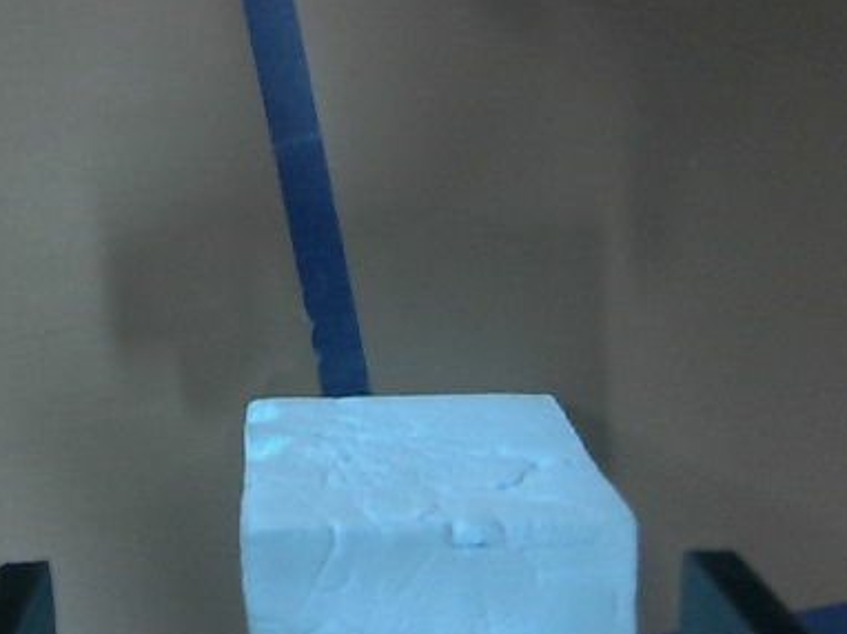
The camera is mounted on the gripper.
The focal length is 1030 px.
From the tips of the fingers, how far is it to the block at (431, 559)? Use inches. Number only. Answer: 0.6
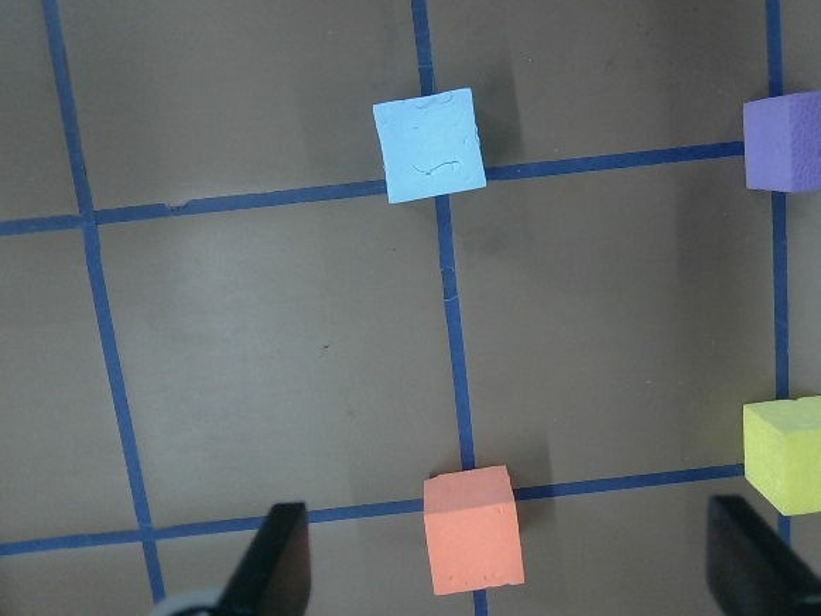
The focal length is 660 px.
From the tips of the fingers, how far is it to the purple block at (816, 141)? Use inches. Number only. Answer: 13.4
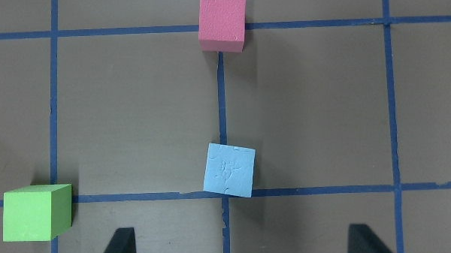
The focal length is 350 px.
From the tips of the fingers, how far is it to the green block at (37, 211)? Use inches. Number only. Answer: 14.1
